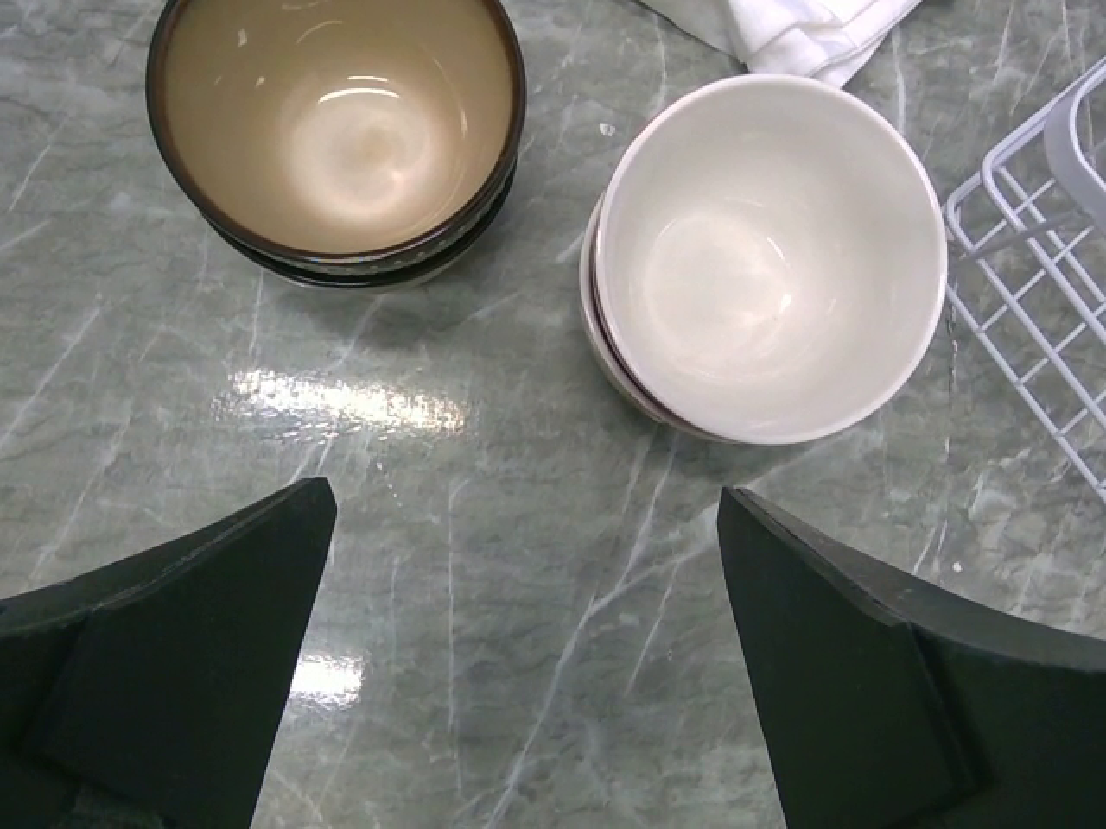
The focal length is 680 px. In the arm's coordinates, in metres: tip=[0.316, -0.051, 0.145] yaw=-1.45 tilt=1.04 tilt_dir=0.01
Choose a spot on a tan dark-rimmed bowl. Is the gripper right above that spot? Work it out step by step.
Tan dark-rimmed bowl: at (339, 133)
Spot straight below the gripper: (480, 508)
Error right in the image ≈ -0.059 m
Error up in the image ≈ 0.136 m
Image right, in the arm's axes = (cos(yaw), sin(yaw)) = (cos(-1.45), sin(-1.45)) = (0.121, -0.993)
Image up, in the arm's axes = (-sin(yaw), cos(yaw)) = (0.993, 0.121)
Move = error right * image right + error up * image up = -0.059 * (0.121, -0.993) + 0.136 * (0.993, 0.121) = (0.128, 0.075) m
New position = tip + move = (0.316, -0.051) + (0.128, 0.075) = (0.444, 0.024) m
Length of the move = sqrt(0.128^2 + 0.075^2) = 0.148 m
Lined up (within 0.02 m)? 0.148 >= 0.02, so no
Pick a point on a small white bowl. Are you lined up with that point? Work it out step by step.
Small white bowl: at (773, 254)
Spot straight below the gripper: (480, 508)
Error right in the image ≈ 0.107 m
Error up in the image ≈ 0.099 m
Image right, in the arm's axes = (cos(yaw), sin(yaw)) = (cos(-1.45), sin(-1.45)) = (0.121, -0.993)
Image up, in the arm's axes = (-sin(yaw), cos(yaw)) = (0.993, 0.121)
Move = error right * image right + error up * image up = 0.107 * (0.121, -0.993) + 0.099 * (0.993, 0.121) = (0.111, -0.094) m
New position = tip + move = (0.316, -0.051) + (0.111, -0.094) = (0.427, -0.145) m
Length of the move = sqrt(0.111^2 + (-0.094)^2) = 0.145 m
Lined up (within 0.02 m)? 0.145 >= 0.02, so no
